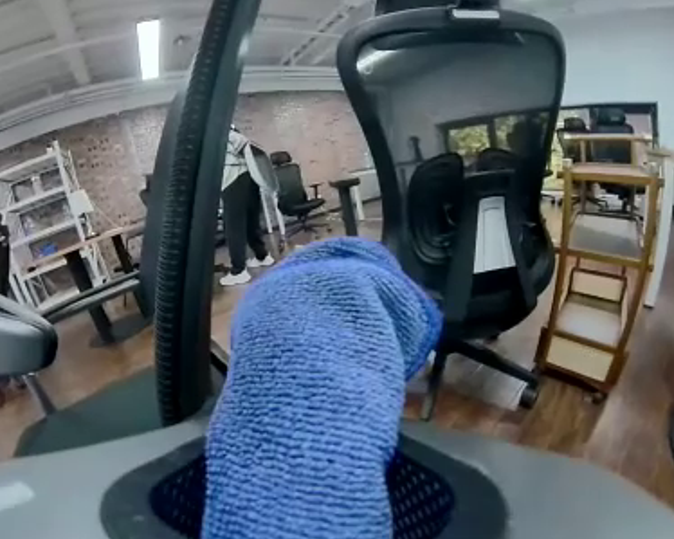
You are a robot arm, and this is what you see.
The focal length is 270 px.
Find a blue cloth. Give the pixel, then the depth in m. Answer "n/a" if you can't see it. column 307, row 437, 0.052 meters
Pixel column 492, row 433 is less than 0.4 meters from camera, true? no
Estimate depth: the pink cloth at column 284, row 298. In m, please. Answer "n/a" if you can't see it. n/a
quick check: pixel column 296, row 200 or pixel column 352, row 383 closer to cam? pixel column 352, row 383
